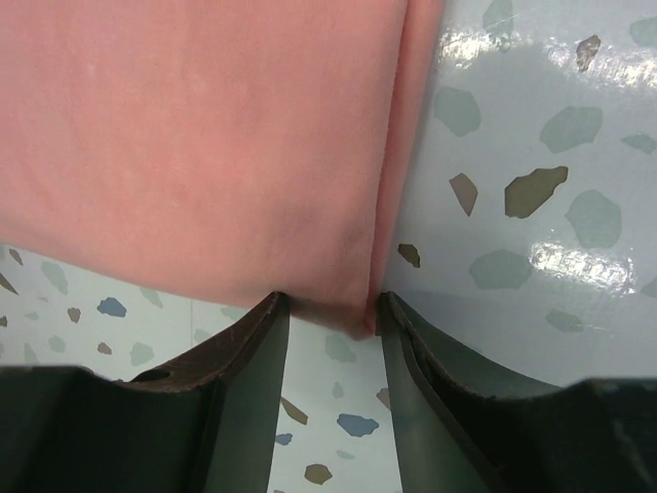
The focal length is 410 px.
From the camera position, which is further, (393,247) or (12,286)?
(12,286)

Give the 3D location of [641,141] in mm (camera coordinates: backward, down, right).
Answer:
(-110, -31, 84)

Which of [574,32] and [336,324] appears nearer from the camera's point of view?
[574,32]

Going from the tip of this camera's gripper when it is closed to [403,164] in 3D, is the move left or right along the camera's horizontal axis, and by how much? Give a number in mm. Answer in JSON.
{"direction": "right", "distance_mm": 23}

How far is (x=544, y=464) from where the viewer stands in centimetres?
3.9

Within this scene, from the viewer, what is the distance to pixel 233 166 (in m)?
0.133

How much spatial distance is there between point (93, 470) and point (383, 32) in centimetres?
11.2

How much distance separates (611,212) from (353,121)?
0.264ft

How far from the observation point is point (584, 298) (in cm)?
12.8

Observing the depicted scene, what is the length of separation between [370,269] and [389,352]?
0.095ft

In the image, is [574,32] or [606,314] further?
[606,314]

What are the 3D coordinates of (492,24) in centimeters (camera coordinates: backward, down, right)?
(-11.1, -6.4, 4.3)

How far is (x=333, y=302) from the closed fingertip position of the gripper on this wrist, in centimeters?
0.8

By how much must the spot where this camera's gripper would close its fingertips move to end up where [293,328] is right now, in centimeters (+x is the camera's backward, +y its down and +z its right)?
(-2.2, 1.4, -1.7)

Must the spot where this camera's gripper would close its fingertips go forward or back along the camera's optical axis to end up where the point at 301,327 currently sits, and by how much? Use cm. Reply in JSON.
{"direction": "forward", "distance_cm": 2.0}

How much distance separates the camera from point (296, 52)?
116 mm

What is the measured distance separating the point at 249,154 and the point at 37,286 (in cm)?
17.0

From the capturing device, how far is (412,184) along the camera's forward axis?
0.134 m

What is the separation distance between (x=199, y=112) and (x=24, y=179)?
0.089m

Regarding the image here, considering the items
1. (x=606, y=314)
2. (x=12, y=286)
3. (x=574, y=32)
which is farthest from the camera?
(x=12, y=286)

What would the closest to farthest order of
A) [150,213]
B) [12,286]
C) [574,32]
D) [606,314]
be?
[574,32] → [606,314] → [150,213] → [12,286]

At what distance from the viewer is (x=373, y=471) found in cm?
18.4

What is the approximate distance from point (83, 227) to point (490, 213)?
0.154 metres

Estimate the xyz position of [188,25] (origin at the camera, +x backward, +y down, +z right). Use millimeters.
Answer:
(-122, -70, -45)

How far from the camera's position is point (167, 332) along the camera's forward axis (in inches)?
7.76

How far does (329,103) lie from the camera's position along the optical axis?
0.117 m

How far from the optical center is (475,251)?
135 millimetres
